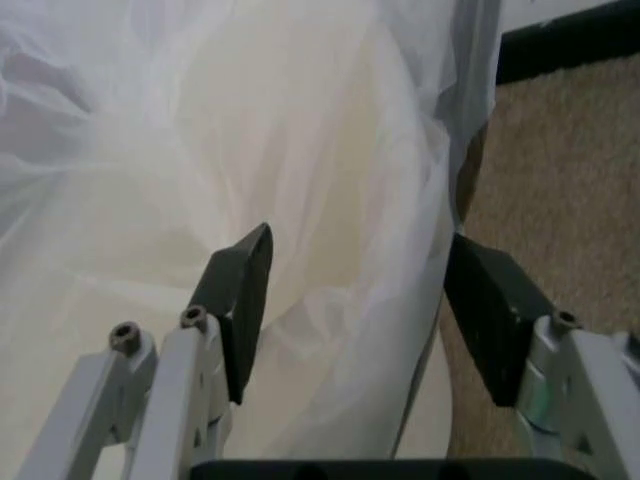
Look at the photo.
the spot at column 616, row 69 observed depth:
13.3 in
the spot at column 566, row 234 observed depth:
12.2 in
the spot at column 592, row 37 distance to camera:
13.2 in
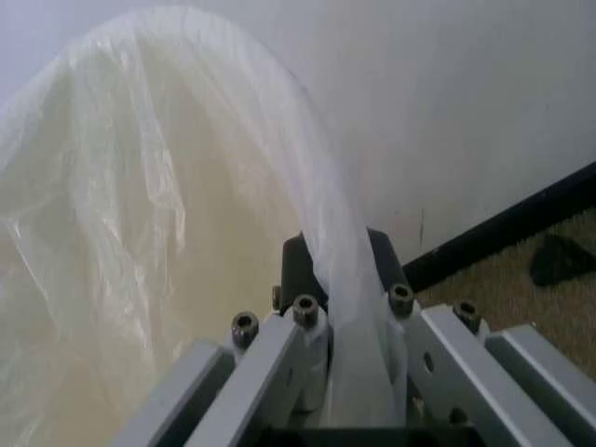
the spot at column 506, row 60 observed depth:
12.0 in
the spot at column 457, row 57 observed depth:
12.1 in
the spot at column 580, row 273 distance to camera:
14.0 in
